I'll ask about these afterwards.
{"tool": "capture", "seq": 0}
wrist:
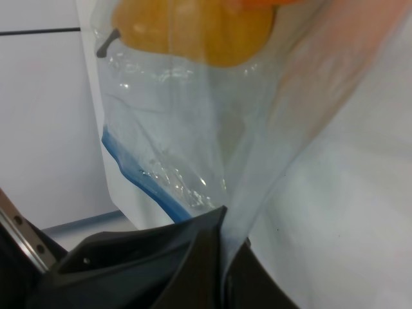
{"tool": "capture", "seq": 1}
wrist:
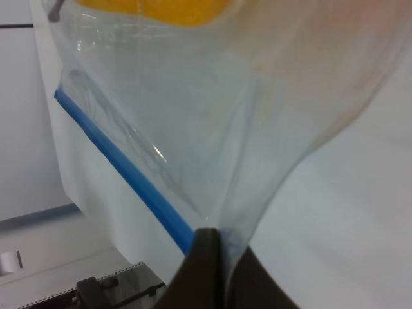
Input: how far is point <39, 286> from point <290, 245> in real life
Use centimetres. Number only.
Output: 131.7
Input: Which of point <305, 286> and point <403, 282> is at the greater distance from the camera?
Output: point <305, 286>
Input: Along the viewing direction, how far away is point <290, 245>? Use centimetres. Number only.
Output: 20.2
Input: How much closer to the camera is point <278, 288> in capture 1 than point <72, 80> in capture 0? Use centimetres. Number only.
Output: 66.9
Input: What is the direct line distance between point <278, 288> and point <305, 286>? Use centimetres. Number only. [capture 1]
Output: 12.7
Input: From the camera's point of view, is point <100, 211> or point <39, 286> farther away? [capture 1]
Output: point <39, 286>
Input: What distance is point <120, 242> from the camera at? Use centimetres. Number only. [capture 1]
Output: 50.7
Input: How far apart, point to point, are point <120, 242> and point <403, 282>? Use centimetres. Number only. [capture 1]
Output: 40.8
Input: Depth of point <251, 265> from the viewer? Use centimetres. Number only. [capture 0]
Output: 9.2
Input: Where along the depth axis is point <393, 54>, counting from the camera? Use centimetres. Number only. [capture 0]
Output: 15.5
